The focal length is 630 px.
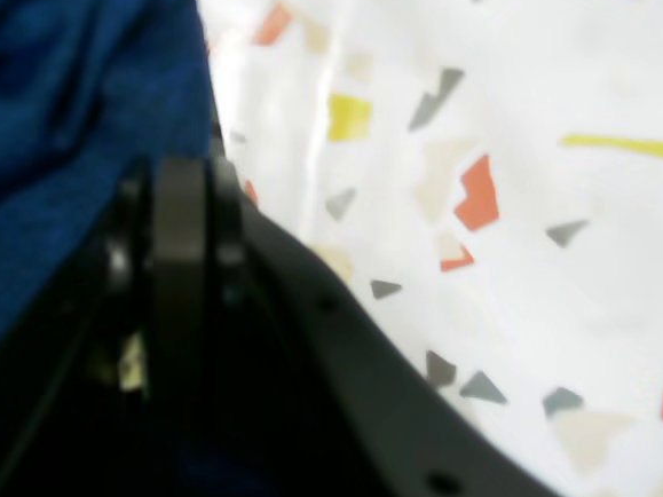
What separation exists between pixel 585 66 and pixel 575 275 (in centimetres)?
4.4

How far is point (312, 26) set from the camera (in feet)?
0.464

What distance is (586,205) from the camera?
0.150 meters

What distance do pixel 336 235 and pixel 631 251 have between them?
0.204ft

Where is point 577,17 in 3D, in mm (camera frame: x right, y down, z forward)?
(50, -49, 148)

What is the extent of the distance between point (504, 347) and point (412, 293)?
0.023m

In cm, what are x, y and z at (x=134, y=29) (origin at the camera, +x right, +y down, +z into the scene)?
(-4.0, -4.4, 12.2)

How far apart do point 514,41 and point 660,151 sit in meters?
0.038

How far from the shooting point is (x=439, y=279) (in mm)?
147

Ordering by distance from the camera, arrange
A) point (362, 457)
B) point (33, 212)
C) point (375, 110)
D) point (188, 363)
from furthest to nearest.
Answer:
point (375, 110) → point (33, 212) → point (188, 363) → point (362, 457)

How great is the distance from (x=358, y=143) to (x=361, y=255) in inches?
0.98

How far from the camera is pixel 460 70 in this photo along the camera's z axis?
0.477 feet

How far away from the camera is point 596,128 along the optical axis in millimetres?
149

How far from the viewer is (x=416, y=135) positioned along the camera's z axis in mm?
145

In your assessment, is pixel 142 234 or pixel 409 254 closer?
pixel 142 234

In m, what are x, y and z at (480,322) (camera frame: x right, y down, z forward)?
(0.031, 0.016, 0.149)

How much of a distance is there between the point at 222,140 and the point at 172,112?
0.062ft

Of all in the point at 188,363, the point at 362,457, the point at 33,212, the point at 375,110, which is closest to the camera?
the point at 362,457

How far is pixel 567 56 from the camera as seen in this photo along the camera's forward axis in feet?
0.485

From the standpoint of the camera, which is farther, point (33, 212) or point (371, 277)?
point (371, 277)

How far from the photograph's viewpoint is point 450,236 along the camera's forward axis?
5.78 inches

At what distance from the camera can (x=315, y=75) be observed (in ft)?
0.465
